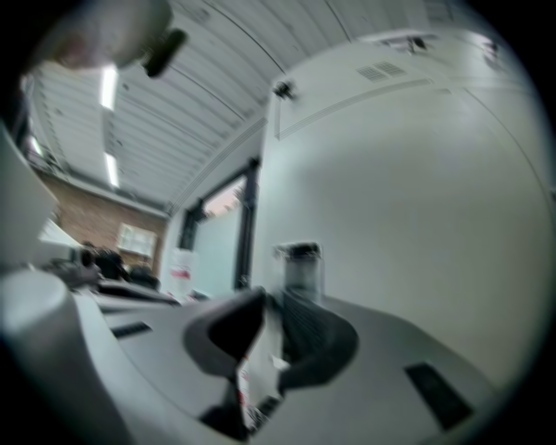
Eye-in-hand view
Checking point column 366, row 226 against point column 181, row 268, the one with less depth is point column 366, row 226.
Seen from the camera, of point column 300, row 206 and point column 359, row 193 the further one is point column 300, row 206.
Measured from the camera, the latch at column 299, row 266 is eleven centimetres away.
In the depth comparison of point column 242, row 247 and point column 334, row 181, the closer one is point column 334, row 181.
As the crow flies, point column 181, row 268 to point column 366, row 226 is one hundred thirty-six centimetres.
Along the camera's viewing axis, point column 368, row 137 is eleven centimetres out.
